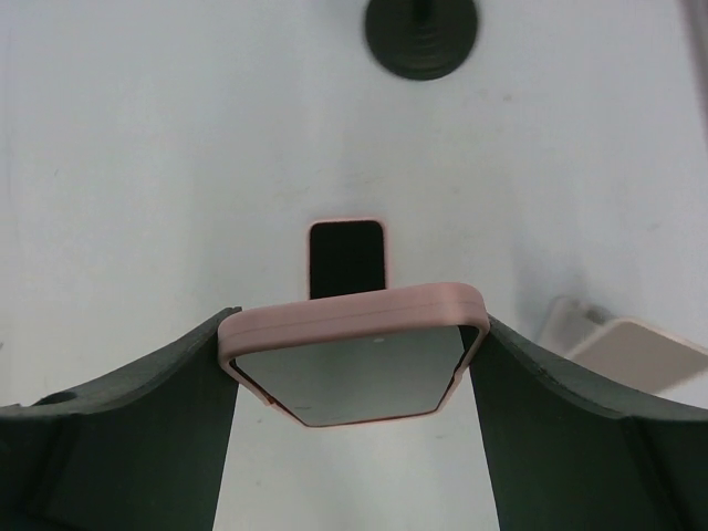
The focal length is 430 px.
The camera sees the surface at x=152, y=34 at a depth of 43.3 cm.
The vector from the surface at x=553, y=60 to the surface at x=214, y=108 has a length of 32.8 cm.
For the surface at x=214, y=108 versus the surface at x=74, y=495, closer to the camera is the surface at x=74, y=495.
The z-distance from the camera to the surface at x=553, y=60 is 40.5 cm.
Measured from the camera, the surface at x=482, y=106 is 40.3 cm away.
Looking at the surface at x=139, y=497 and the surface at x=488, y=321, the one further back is the surface at x=488, y=321.
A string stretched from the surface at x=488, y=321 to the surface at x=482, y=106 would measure 34.3 cm.
